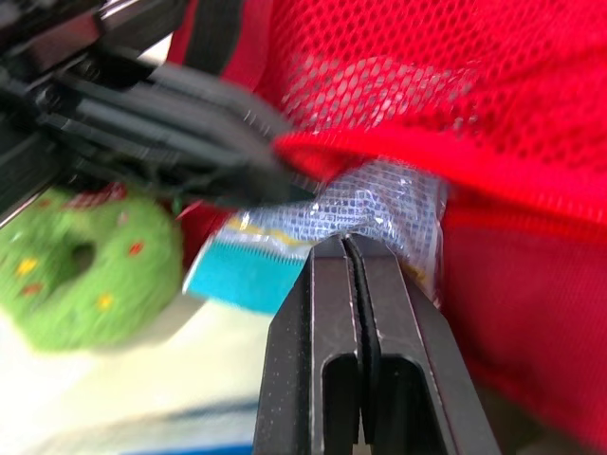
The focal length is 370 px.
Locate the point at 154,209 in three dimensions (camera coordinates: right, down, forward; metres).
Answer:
(-0.050, -0.007, 0.122)

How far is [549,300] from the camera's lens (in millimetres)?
73

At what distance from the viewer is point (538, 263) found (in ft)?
0.25

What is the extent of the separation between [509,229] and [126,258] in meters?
0.11

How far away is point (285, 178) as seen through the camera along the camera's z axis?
0.09 m

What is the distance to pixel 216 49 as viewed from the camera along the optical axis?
127mm

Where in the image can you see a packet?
(375, 204)

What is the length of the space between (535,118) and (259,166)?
0.06 meters

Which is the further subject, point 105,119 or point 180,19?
point 180,19

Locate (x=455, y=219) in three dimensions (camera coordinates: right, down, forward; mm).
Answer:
(37, -2, 91)

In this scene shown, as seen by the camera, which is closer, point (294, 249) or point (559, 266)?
point (559, 266)

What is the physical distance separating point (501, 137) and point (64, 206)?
0.426ft

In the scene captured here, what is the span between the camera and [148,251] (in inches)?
4.58

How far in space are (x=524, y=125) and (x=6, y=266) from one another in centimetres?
15.2

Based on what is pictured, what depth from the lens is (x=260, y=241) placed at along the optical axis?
110 millimetres

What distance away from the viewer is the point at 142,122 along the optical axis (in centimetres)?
8.8

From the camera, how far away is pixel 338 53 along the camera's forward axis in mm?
109
